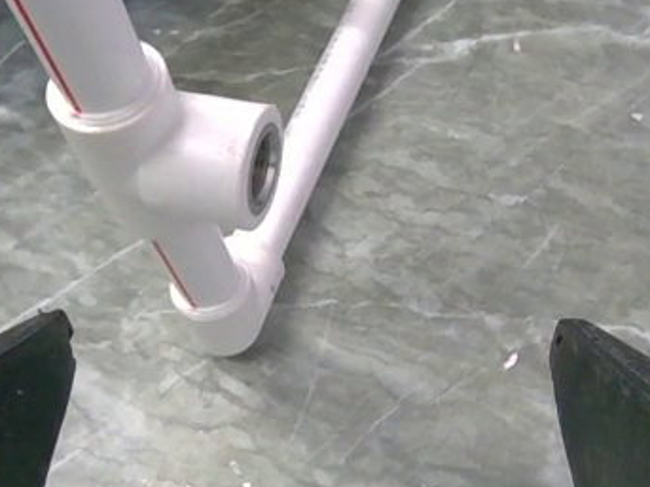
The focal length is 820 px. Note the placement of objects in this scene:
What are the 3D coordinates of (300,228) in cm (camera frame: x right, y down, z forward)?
(-1.2, -0.8, 40.4)

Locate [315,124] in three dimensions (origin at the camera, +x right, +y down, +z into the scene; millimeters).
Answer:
(-5, -58, 402)

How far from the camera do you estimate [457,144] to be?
0.420m

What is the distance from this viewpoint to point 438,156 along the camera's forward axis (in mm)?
419

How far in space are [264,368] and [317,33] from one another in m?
0.205

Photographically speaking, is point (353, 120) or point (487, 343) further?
point (353, 120)

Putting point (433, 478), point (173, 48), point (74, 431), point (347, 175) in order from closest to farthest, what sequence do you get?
point (433, 478)
point (74, 431)
point (347, 175)
point (173, 48)

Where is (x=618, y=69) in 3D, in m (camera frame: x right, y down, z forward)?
(0.157, -0.094, 0.436)

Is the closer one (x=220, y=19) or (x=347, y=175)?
(x=347, y=175)

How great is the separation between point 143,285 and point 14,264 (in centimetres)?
6.9

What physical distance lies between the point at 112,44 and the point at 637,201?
280mm

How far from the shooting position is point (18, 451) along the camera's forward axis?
0.415 ft

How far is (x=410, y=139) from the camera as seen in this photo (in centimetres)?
42.5

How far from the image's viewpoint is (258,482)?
34.2 centimetres

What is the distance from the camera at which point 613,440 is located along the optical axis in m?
0.113

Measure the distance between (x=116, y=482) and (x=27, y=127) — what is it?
210 millimetres

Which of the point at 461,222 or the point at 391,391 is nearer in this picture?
the point at 391,391

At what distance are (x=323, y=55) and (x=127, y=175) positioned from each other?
24.8cm

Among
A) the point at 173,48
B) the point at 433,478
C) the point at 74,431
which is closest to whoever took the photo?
the point at 433,478

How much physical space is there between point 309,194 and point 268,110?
0.532 feet

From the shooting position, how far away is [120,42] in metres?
0.205

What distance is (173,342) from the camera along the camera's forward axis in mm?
379

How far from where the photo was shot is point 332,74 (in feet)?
1.364
